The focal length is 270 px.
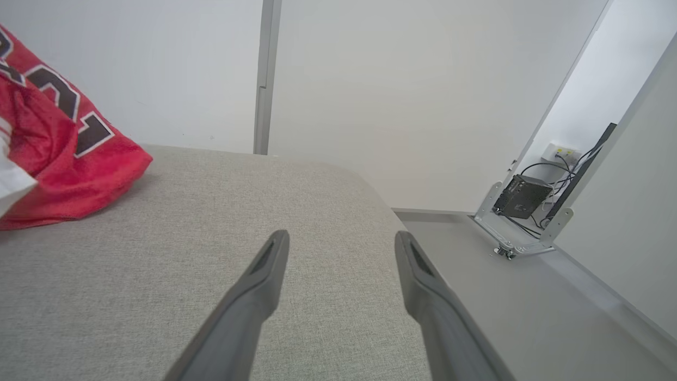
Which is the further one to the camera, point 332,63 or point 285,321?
point 332,63

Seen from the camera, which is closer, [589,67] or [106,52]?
[106,52]

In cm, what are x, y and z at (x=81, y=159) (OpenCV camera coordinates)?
(-25.6, -3.1, 25.8)

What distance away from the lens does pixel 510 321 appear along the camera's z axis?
2.422 feet

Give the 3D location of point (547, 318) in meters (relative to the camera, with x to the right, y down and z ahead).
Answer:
(0.615, 0.378, 0.769)

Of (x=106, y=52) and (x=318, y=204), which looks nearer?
(x=318, y=204)

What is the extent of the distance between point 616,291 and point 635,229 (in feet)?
0.674

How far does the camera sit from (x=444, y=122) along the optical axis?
2.786 ft

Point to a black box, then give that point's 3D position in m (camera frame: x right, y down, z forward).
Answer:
(524,198), at (0.881, 0.038, 1.260)

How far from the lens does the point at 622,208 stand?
0.808 metres

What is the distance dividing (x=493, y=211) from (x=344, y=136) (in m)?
0.907

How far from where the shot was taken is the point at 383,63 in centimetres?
70.5

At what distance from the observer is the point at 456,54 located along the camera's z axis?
0.742m

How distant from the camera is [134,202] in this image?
28.9cm

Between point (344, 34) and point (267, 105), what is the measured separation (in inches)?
10.03

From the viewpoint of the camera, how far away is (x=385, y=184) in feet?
3.037

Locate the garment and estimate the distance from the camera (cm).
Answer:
[50, 159], 23.6 cm

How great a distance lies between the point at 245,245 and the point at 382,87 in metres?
0.612

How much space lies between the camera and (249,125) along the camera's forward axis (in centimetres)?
67.2
